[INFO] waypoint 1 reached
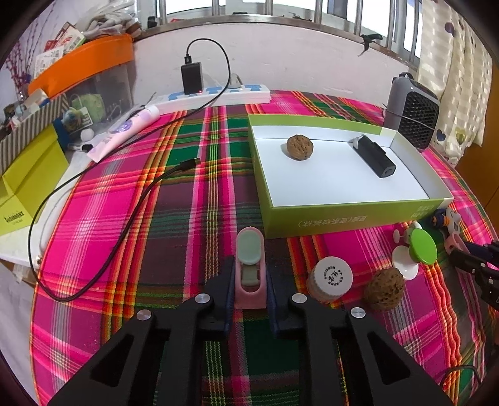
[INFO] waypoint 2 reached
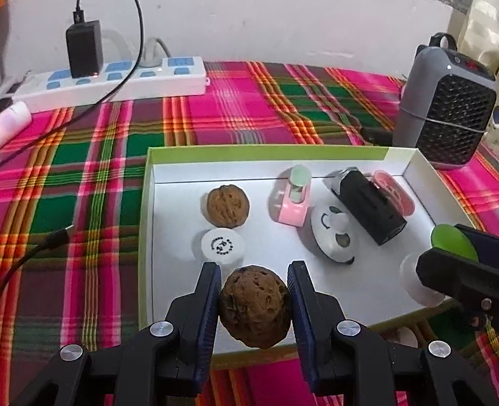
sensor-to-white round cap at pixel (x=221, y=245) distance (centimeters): 17.5
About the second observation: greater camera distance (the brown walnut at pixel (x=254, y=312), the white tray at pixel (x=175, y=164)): white tray
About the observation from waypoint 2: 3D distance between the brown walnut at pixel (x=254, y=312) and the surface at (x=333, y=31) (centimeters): 55.1
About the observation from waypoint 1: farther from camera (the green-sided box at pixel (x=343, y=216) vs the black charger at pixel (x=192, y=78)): black charger
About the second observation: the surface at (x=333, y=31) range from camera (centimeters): 48.6
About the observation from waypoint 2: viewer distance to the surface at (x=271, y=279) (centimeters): 10.6
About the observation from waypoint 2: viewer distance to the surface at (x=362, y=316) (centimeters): 17.2
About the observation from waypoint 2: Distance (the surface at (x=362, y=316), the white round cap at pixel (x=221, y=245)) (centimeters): 9.9
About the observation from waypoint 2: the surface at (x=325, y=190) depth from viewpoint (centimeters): 24.6
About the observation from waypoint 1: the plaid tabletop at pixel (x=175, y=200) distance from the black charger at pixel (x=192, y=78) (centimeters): 28.1
